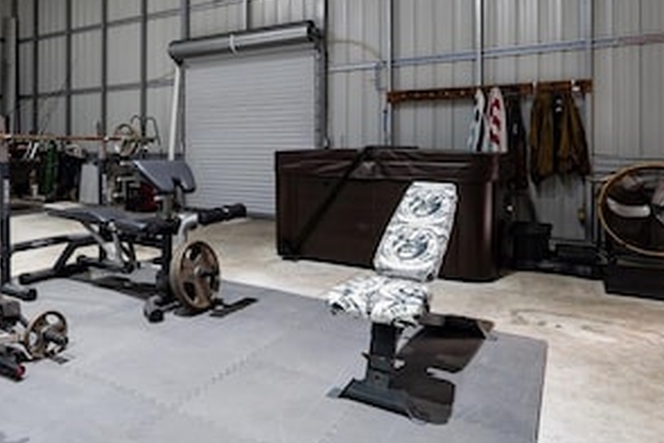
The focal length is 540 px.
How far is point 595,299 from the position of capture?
5377 millimetres

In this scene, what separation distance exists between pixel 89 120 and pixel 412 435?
11143 millimetres

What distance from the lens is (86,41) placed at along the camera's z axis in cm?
1136

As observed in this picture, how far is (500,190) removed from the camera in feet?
20.5

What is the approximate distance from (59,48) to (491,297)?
440 inches

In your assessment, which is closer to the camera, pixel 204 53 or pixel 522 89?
pixel 522 89

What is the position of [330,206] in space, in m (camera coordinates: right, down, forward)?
(-0.09, -0.19, 6.38)

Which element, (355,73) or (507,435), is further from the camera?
(355,73)

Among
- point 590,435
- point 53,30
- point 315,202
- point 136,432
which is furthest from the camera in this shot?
point 53,30

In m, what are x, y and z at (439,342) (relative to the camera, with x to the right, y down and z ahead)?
(0.64, 0.78, 3.95)

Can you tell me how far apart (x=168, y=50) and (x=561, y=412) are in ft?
30.9

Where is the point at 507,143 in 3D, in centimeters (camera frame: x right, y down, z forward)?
(209, -104, 757)

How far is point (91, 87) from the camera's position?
37.3 feet

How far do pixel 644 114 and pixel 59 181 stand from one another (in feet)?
34.1

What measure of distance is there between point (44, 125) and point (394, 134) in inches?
348

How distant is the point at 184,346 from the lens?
3.44 metres

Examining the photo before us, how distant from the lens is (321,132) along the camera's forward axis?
9085 millimetres

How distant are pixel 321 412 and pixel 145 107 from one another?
31.3 feet

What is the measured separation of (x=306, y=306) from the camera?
4559 mm

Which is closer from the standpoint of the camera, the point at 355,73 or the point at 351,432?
the point at 351,432

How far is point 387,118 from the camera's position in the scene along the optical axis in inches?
337

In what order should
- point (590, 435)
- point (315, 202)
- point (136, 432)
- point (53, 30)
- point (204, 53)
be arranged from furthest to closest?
point (53, 30) → point (204, 53) → point (315, 202) → point (590, 435) → point (136, 432)

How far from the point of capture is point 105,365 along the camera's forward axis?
304 cm
